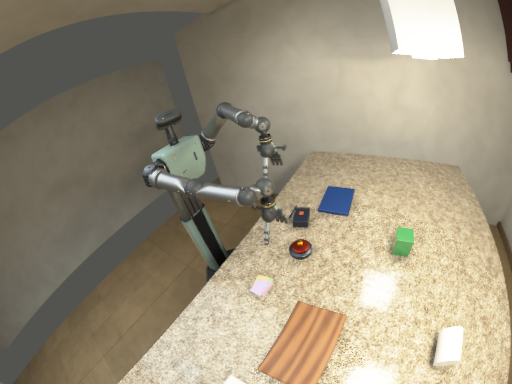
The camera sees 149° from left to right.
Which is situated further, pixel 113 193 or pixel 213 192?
pixel 113 193

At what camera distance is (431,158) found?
152.7 centimetres

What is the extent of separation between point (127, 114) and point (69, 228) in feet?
8.378

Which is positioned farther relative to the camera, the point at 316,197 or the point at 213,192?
the point at 316,197

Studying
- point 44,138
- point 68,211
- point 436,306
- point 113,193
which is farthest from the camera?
point 113,193

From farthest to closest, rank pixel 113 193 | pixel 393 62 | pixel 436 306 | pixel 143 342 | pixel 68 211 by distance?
pixel 113 193 → pixel 68 211 → pixel 143 342 → pixel 393 62 → pixel 436 306

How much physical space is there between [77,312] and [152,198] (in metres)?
2.924

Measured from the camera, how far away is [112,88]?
2.765 meters

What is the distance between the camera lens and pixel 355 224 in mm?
1008

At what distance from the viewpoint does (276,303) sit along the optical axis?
0.747 meters

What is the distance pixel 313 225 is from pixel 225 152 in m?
2.447

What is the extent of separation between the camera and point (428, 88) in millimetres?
1184

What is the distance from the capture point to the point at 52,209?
2112 mm

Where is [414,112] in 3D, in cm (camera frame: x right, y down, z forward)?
(162.2, -81.4, 141.4)

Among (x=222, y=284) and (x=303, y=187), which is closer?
(x=222, y=284)

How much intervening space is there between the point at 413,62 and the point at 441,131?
76.8cm

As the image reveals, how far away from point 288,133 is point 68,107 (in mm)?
3890

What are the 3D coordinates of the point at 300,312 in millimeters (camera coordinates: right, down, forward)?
(179, 486, 669)

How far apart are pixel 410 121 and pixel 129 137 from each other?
4632mm

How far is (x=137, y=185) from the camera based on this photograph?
366.3 cm

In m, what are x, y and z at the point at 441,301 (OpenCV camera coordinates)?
(0.793, 0.468, 0.464)

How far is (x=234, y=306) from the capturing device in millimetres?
774

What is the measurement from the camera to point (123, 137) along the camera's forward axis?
322.9 cm
